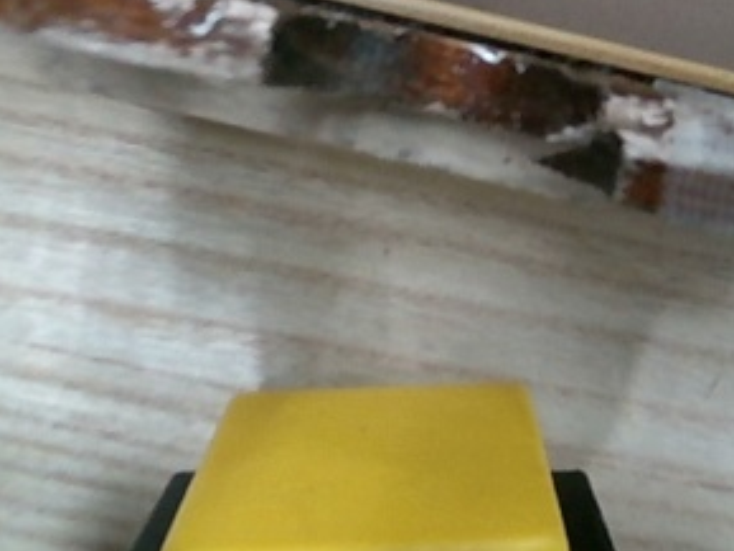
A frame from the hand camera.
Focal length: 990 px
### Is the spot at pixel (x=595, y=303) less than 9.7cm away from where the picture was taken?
nope

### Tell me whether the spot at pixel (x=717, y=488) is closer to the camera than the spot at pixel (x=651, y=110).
nope

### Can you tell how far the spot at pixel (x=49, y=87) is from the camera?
about 16.8cm

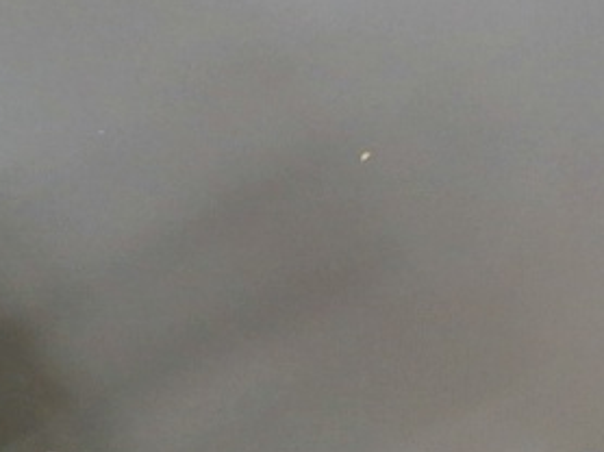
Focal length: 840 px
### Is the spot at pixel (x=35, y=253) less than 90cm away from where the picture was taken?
yep

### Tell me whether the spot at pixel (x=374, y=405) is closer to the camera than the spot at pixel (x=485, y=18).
nope

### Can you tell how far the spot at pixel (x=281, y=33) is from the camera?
about 53.2cm

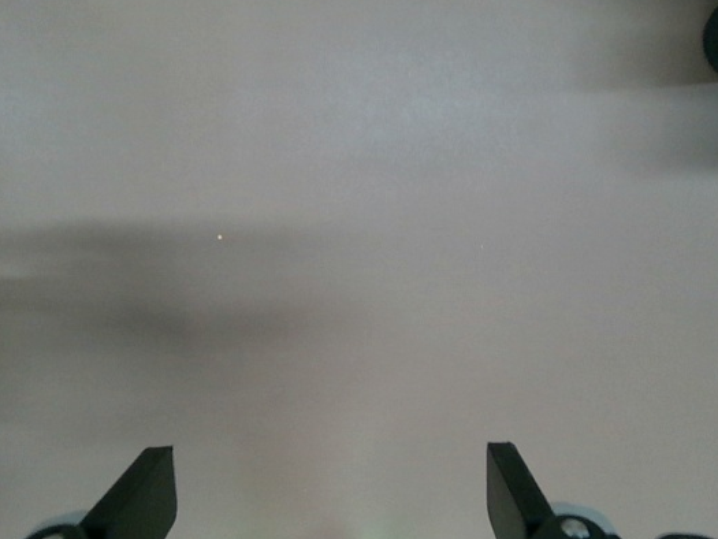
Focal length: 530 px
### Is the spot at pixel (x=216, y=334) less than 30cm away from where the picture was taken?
nope

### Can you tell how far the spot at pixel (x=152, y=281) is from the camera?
about 63.3cm

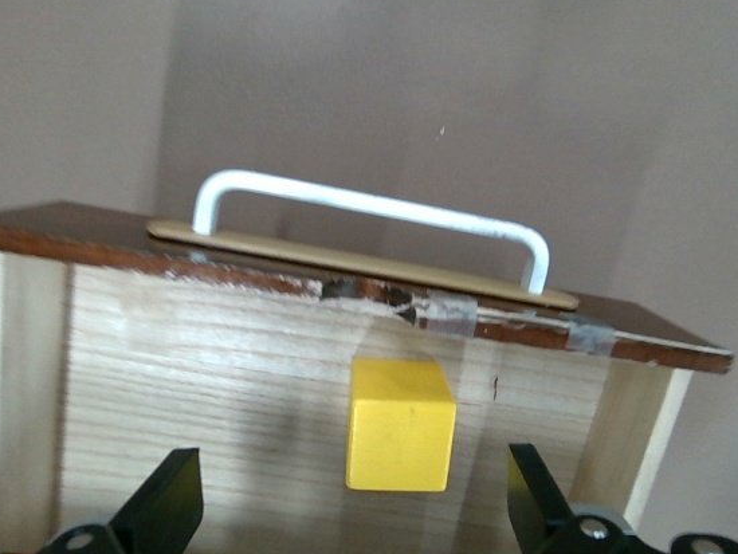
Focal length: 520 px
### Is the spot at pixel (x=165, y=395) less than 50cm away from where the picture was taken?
yep

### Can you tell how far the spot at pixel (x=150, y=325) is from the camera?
about 27.6cm

